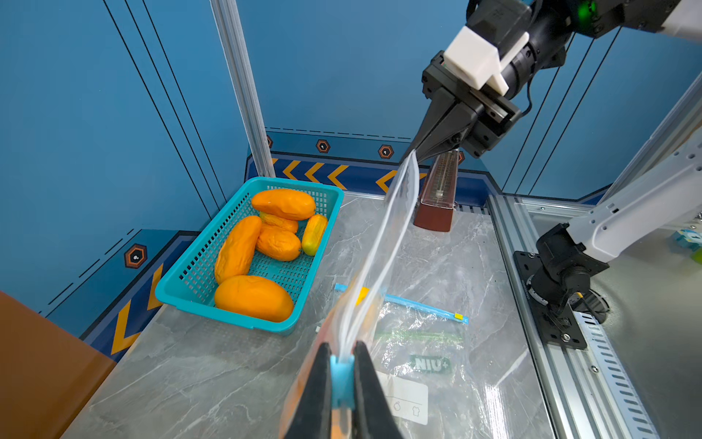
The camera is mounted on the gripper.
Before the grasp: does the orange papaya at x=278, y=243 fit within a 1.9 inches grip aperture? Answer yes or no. no
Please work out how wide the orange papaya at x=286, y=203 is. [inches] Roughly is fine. 3 inches
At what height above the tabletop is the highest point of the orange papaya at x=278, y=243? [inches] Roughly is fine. 3 inches
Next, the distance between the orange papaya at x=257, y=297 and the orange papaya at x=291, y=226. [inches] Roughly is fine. 8 inches
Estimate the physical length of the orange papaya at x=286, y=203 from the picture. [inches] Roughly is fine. 6 inches
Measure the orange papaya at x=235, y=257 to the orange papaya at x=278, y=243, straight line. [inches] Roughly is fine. 4 inches
